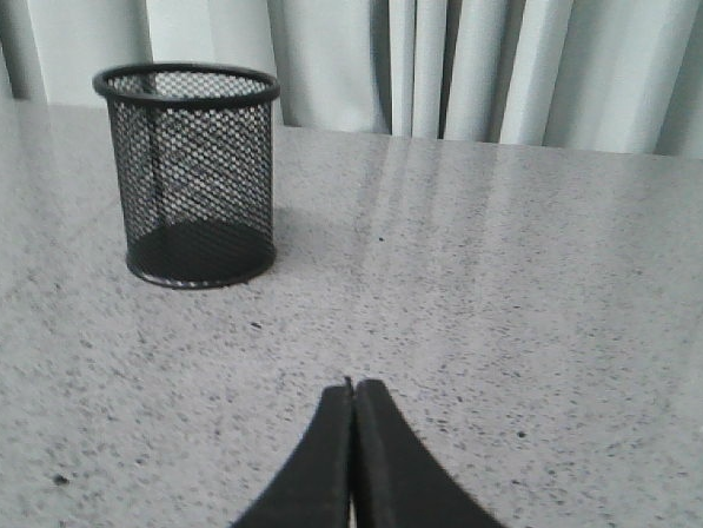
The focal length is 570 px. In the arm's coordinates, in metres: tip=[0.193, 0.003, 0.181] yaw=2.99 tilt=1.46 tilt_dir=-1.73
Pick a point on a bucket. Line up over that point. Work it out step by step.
Bucket: pixel (193, 175)
Going straight down, the gripper lands: below the picture
Error right in the picture ≈ -0.072 m
Error up in the picture ≈ 0.171 m
Picture right, in the arm's axes = (cos(yaw), sin(yaw)) = (cos(2.99), sin(2.99)) = (-0.989, 0.151)
Picture up, in the arm's axes = (-sin(yaw), cos(yaw)) = (-0.151, -0.989)
Move = error right * picture right + error up * picture up = -0.072 * (-0.989, 0.151) + 0.171 * (-0.151, -0.989) = (0.045, -0.180) m
Target = tip + move = (0.193, 0.003) + (0.045, -0.180) = (0.238, -0.177) m
Length of the move = sqrt(0.045^2 + (-0.180)^2) = 0.186 m
Lined up to begin with (within 0.02 m)? 0.186 >= 0.02, so no
